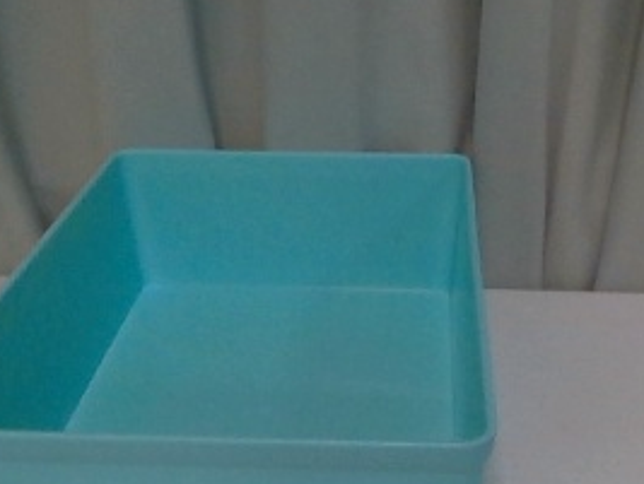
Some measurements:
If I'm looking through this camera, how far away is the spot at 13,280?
around 498mm
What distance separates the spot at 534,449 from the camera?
around 526mm
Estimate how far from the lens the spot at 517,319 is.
around 672mm
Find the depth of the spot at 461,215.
around 595mm
